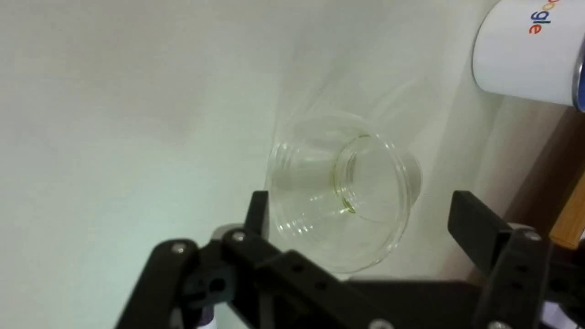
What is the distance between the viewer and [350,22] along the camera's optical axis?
0.776 ft

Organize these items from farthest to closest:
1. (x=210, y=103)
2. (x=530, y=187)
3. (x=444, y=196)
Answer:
(x=530, y=187)
(x=444, y=196)
(x=210, y=103)

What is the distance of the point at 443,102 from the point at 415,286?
279 millimetres

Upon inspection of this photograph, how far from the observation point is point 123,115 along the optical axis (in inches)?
6.82

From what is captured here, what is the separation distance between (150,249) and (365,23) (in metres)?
0.212

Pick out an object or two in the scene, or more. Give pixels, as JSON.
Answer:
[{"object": "clear cup", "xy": [306, 192]}]

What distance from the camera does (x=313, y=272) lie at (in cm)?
9.0

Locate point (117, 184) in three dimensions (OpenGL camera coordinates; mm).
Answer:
(-96, -10, -181)

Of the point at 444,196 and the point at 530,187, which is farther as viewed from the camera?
the point at 530,187

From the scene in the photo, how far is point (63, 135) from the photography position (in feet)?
0.530

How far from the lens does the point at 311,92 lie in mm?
235

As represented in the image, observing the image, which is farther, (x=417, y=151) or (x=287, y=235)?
(x=417, y=151)

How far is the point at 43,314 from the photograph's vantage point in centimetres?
18.0

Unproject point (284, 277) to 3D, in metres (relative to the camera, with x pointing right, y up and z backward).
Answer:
(-0.003, -0.029, -0.087)

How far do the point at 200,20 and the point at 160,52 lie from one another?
28mm

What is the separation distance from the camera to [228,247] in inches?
4.29

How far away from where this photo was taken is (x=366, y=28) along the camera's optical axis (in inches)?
9.69

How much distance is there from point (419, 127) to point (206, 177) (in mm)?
212
